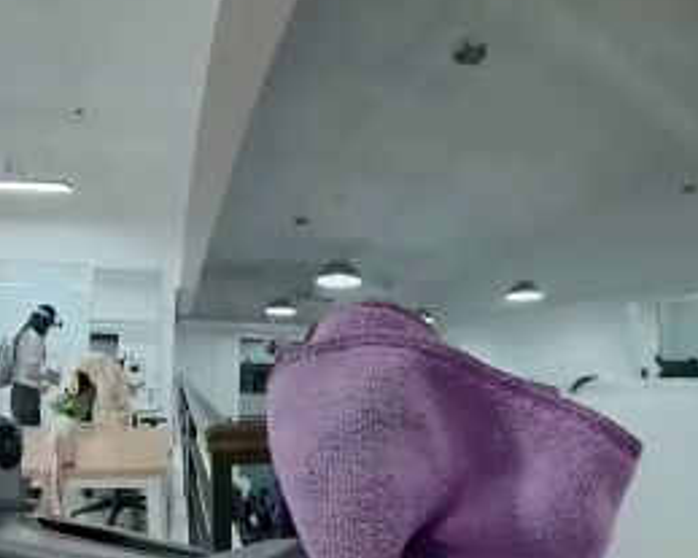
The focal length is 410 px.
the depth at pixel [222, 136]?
187 cm

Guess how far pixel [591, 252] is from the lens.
651 cm

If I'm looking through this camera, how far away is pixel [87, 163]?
488 cm

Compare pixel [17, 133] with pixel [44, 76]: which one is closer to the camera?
pixel [44, 76]

